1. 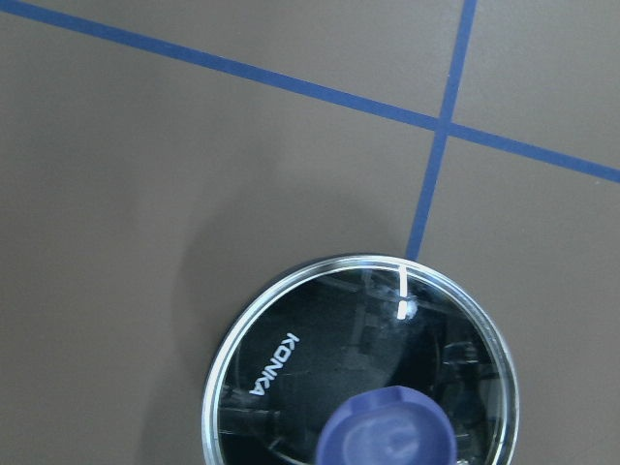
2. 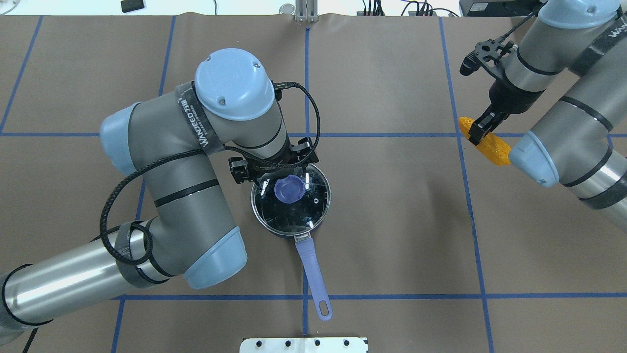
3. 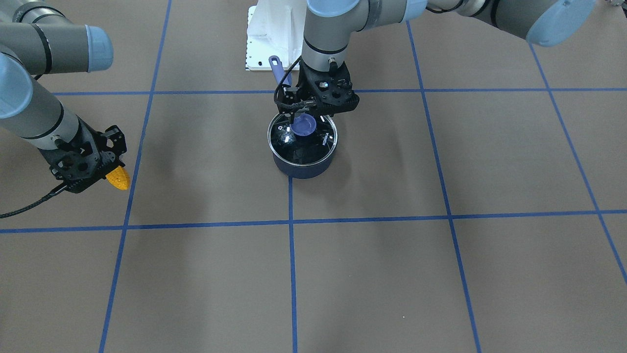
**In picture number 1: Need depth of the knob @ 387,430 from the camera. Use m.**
about 0.200 meters

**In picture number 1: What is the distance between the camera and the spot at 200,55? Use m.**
about 0.323 meters

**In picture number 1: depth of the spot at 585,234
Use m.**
about 0.354 meters

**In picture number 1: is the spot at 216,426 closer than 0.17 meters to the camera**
no

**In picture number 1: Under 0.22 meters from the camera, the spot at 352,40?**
no

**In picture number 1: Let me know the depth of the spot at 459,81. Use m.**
about 0.343 meters

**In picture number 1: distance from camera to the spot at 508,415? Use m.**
about 0.257 meters

